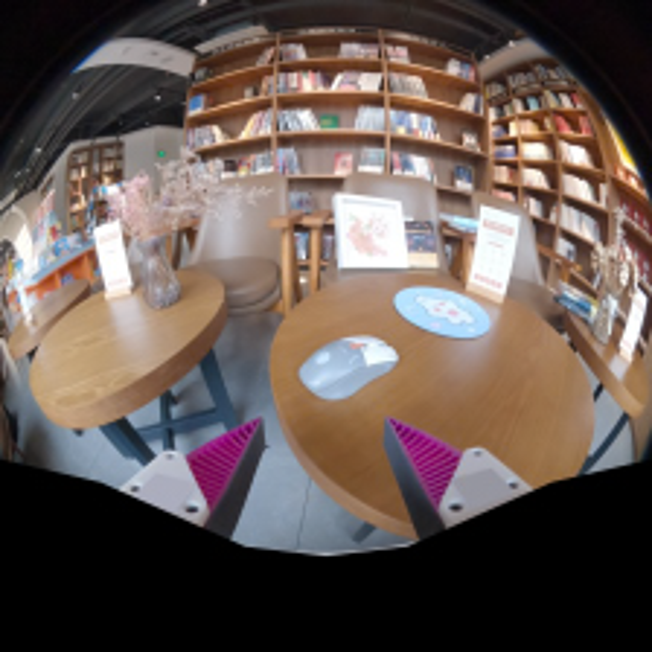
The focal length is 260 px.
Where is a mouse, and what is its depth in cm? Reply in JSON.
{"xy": [339, 371], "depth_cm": 27.8}
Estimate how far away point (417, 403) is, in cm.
27.0
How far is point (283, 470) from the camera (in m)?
0.69
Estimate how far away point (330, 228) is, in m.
2.05
